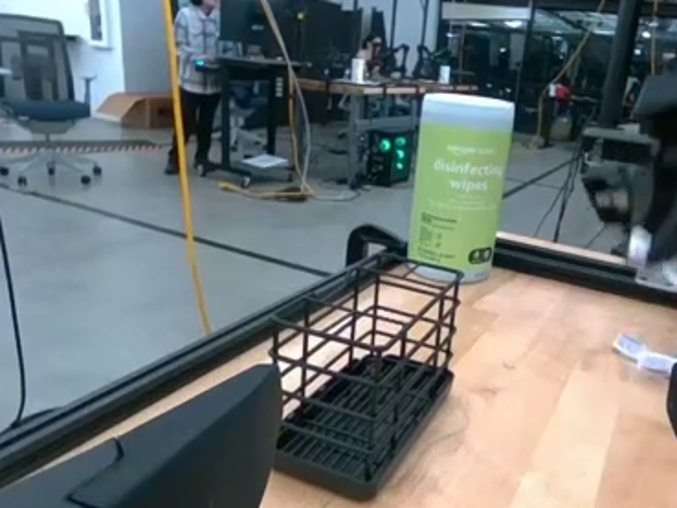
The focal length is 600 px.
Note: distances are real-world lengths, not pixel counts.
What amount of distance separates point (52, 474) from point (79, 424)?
349 millimetres

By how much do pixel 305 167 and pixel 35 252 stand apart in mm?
2025

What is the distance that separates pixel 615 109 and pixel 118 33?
213.97 inches

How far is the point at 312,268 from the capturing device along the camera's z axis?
3.01 m

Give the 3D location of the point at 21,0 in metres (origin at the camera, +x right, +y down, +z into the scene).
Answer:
(-2.785, -2.242, 5.754)

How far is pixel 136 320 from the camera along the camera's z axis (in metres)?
2.40

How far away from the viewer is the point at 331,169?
496.5 cm

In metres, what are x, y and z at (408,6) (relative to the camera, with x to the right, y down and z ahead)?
(0.589, -2.048, 4.958)

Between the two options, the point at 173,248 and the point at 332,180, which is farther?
the point at 332,180

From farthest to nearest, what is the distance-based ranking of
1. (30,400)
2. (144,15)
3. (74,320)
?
(144,15), (74,320), (30,400)

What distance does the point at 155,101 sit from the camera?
5.97m

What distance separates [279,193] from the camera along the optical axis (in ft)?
14.28

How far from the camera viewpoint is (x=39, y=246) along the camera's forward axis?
313.0 centimetres

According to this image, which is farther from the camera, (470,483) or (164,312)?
(164,312)

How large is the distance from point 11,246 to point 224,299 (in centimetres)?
120.7

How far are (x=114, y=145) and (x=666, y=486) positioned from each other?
18.413 ft

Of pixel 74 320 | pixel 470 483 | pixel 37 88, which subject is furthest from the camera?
pixel 37 88

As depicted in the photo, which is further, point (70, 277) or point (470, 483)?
point (70, 277)

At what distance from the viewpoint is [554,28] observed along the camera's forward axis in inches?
172.94

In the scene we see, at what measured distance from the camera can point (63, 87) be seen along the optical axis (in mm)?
4718

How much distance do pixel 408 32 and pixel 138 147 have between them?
100.56 inches

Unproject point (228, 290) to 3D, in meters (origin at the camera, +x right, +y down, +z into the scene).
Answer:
(-0.478, 0.166, 2.724)

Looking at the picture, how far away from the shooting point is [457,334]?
0.56m
